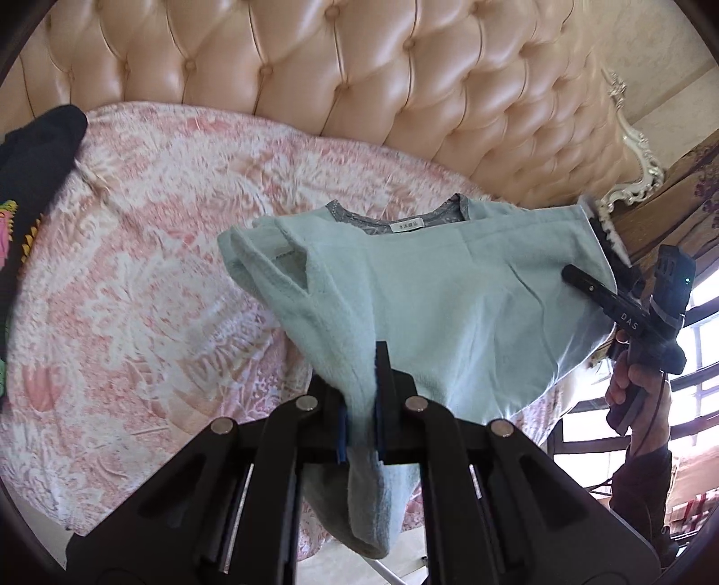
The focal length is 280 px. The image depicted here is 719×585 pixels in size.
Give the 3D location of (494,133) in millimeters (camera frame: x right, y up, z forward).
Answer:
(283, 330, 480)

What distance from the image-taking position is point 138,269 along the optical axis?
0.645 feet

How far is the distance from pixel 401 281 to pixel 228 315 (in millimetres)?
164

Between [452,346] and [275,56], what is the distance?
406 millimetres

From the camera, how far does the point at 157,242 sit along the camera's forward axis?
0.219 meters

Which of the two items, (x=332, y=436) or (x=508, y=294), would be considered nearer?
(x=332, y=436)

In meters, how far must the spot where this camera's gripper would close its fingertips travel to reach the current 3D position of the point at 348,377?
0.036

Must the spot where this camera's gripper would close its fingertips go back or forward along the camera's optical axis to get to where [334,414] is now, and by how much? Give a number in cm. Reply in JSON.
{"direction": "back", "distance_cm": 5.0}

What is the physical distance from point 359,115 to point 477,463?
0.459 m

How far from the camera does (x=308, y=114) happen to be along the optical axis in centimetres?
36.9

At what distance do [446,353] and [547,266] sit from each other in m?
0.149

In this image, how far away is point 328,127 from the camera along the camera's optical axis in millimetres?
402

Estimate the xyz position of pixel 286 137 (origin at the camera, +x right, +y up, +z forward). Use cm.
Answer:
(-12.3, 24.5, 39.2)

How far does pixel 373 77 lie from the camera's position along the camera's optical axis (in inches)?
12.63

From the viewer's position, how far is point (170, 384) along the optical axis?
179 mm

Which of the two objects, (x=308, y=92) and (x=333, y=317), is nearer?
(x=333, y=317)

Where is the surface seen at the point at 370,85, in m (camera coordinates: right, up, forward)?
(0.013, 0.301, 0.333)

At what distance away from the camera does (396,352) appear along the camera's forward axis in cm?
14.8

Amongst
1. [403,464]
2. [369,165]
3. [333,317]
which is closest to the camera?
[403,464]

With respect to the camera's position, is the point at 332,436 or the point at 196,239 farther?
the point at 196,239

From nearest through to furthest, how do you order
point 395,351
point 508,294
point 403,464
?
point 403,464 → point 395,351 → point 508,294

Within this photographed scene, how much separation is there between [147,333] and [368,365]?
0.202m

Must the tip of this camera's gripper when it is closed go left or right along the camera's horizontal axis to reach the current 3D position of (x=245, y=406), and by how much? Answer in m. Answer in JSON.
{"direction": "left", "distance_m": 0.101}

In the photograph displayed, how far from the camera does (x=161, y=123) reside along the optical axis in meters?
0.274

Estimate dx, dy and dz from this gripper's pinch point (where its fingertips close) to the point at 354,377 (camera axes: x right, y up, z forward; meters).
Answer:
(-0.002, 0.003, -0.035)

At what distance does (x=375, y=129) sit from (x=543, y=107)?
0.384m

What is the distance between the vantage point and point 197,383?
0.195 meters
